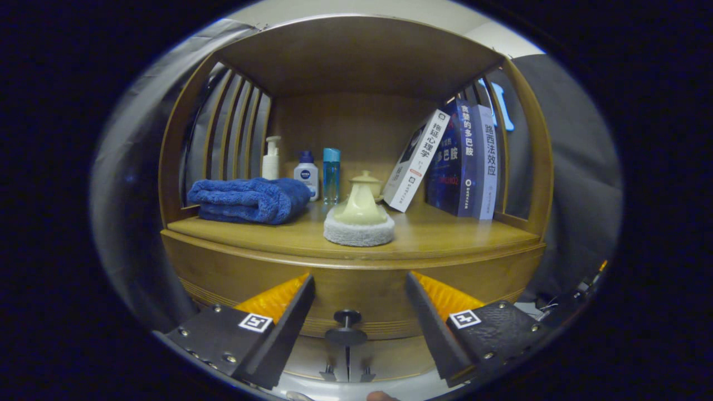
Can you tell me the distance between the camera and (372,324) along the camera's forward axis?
14.5 centimetres

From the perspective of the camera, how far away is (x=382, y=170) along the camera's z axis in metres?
0.491

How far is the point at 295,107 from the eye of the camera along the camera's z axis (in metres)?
0.441

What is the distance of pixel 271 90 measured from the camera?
0.370 meters

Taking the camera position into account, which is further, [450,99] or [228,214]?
[450,99]

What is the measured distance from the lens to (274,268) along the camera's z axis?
0.139 meters

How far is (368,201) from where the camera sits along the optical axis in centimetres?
18.4

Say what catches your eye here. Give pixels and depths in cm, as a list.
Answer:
- closed wooden drawer (357,292): 14.1 cm
- folded blue towel (250,199): 19.5 cm
- cream teapot (361,205): 18.0 cm

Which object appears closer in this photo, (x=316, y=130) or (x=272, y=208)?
(x=272, y=208)

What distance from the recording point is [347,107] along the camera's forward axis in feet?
1.472

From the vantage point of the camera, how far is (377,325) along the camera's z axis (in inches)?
5.74

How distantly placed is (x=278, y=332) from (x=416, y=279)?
10.6cm

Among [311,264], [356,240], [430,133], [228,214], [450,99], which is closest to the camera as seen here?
[311,264]

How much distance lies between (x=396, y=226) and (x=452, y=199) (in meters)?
0.163

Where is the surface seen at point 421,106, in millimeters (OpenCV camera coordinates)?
(181, -351, 449)

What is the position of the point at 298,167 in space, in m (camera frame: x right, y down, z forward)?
(-0.151, -0.110, 0.410)

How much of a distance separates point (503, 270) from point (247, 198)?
0.320 m

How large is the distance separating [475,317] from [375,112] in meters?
0.546
